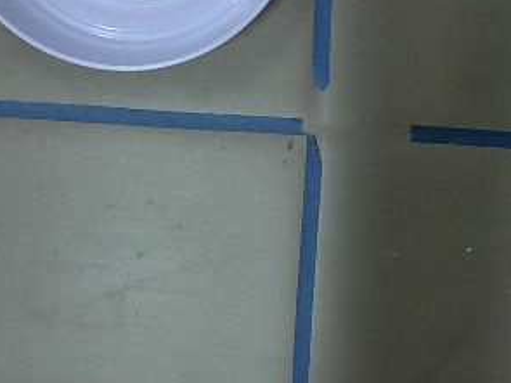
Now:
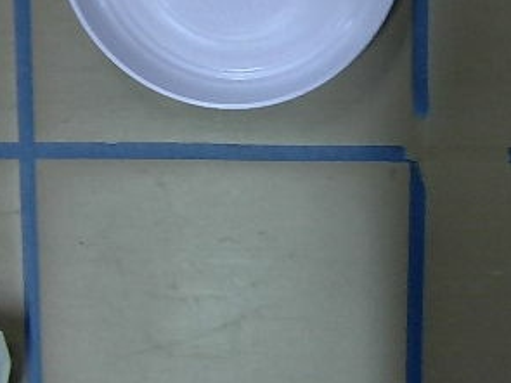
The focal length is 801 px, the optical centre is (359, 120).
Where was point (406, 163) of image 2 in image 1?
[303, 136]
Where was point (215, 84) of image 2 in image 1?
[103, 43]
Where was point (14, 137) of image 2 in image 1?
out of view
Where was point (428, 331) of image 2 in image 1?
[320, 312]
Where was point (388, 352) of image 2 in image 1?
[278, 331]
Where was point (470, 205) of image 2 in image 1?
[368, 183]
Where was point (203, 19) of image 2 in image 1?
out of view
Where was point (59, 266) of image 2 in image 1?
out of view
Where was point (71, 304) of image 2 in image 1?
out of view
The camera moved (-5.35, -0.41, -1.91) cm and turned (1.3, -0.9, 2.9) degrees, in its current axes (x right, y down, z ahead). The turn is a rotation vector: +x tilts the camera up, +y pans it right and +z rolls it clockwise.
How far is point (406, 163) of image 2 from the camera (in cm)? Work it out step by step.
In image 1: (303, 136)
Lens distortion: small
Corrected for the turn = (303, 136) rotated by (-1.3, 0.9, -2.9) degrees = (317, 157)
Disparity in x = 317 - 406 = -89 px
Pixels from centre = 317 - 359 = -42 px
Depth = (focal length * move right - pixels from centre * move ahead) / disparity = (801 * (-5.35) - (-42) * (-1.91)) / (-89) = (-4285.35 - 80.22) / (-89) = -4365.57 / (-89) = 49.1 cm
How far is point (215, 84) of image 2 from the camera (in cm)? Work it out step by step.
In image 1: (103, 43)
Lens distortion: small
Corrected for the turn = (103, 43) rotated by (-1.3, 0.9, -2.9) degrees = (114, 74)
Disparity in x = 114 - 215 = -101 px
Pixels from centre = 114 - 359 = -245 px
Depth = (focal length * move right - pixels from centre * move ahead) / disparity = (801 * (-5.35) - (-245) * (-1.91)) / (-101) = (-4285.35 - 467.95) / (-101) = -4753.3 / (-101) = 47.1 cm
